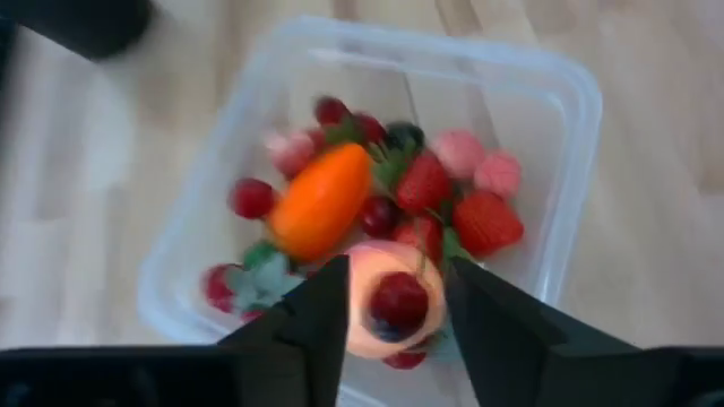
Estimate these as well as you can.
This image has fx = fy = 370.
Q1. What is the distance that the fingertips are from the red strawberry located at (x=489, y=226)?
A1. Roughly 105 millimetres.

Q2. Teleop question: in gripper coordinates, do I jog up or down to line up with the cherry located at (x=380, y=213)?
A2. Down.

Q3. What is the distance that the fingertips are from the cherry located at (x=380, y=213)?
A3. Roughly 104 millimetres.

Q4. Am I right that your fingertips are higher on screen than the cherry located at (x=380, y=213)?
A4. No.

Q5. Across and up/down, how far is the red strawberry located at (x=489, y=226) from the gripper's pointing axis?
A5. 57 millimetres right, then 22 millimetres down.

